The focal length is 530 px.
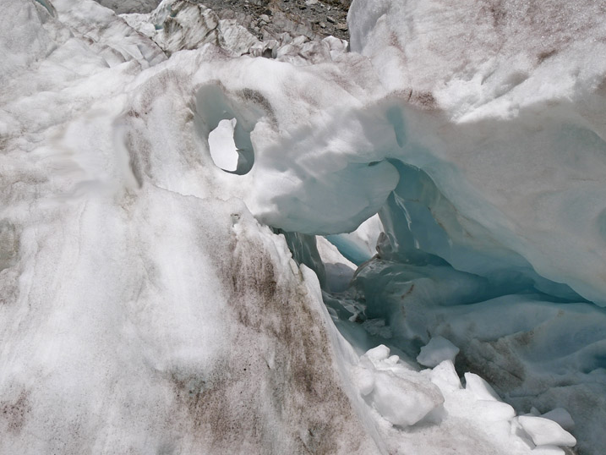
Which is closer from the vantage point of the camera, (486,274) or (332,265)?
(486,274)

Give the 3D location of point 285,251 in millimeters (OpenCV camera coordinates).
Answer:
(-74, 100, 2174)

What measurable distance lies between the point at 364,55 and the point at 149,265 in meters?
1.36

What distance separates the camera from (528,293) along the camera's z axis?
2768mm

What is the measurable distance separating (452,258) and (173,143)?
1.57 m

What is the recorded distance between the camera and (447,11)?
216cm

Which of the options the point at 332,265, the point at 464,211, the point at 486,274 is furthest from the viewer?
the point at 332,265

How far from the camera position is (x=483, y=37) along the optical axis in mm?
2026

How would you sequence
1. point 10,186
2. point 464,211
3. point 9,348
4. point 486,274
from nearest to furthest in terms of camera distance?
1. point 9,348
2. point 10,186
3. point 464,211
4. point 486,274

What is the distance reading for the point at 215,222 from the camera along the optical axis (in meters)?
2.00

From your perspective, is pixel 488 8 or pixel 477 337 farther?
pixel 477 337

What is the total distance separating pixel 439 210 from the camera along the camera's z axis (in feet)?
8.77

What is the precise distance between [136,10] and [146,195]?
9.47 metres

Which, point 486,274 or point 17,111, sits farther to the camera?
point 486,274

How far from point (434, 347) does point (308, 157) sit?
1.12m

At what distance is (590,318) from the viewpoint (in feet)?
8.06

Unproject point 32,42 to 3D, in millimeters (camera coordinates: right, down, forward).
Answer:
(-1451, -990, 2805)

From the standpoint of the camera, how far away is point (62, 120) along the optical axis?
2.38m

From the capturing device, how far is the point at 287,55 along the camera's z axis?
9.61ft

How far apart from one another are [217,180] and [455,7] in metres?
1.23

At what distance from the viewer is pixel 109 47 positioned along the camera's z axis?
3489 mm

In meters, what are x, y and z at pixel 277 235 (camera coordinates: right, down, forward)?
(-0.11, 0.03, 2.23)

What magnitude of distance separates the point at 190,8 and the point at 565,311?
5.71 metres
